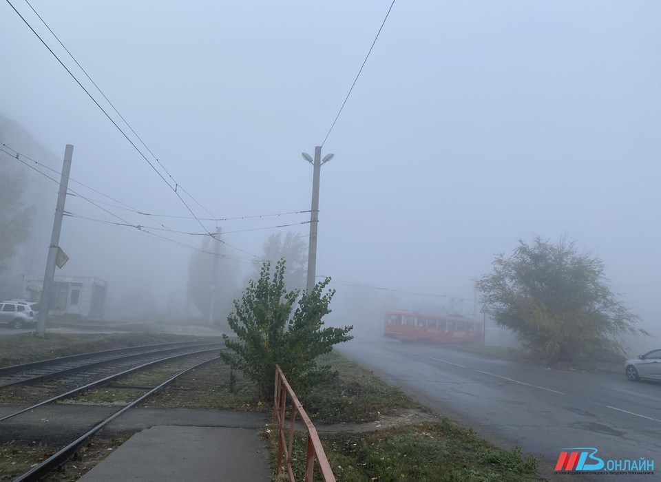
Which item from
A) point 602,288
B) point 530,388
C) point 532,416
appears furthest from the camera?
point 602,288

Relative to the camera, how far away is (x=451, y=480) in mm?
5840

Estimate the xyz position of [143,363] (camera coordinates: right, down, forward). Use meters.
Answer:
(-6.52, 4.29, 18.50)

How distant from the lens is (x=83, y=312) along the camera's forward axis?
46.3 metres

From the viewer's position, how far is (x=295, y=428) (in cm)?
854

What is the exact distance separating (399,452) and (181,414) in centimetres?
425

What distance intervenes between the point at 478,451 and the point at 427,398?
592 centimetres

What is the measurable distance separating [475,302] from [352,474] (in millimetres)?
64180

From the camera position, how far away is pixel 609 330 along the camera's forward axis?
96.4ft

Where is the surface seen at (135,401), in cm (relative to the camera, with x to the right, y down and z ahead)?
(-377, 312, 1028)

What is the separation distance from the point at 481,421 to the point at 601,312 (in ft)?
75.1

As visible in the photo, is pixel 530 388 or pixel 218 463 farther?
pixel 530 388

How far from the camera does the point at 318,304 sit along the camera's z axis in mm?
10891

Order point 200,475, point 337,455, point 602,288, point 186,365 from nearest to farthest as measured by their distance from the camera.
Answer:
point 200,475 → point 337,455 → point 186,365 → point 602,288

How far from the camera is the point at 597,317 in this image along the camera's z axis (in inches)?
1140

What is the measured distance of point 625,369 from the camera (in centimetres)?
2144

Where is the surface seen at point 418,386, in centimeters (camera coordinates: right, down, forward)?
(255, 423, 1538)

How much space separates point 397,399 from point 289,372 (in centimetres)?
309

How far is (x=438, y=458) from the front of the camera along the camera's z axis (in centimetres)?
690

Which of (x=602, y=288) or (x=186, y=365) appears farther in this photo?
(x=602, y=288)

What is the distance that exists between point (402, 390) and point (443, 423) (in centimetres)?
517

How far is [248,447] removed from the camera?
708 centimetres

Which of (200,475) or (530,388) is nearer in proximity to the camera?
(200,475)
